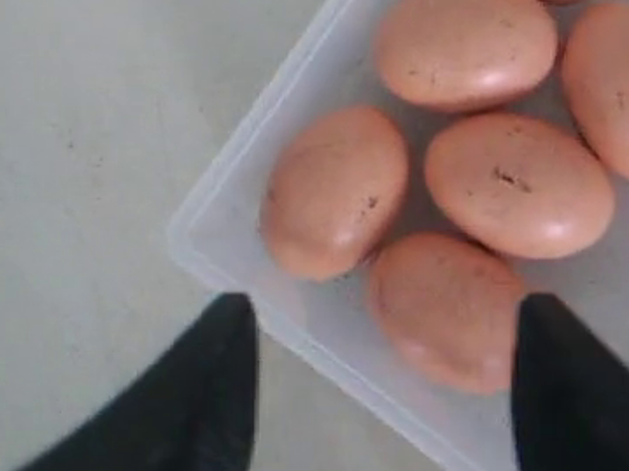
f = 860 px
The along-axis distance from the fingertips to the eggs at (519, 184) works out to 13 cm.
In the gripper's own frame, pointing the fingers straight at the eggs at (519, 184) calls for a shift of 4 cm to the right and 3 cm down.
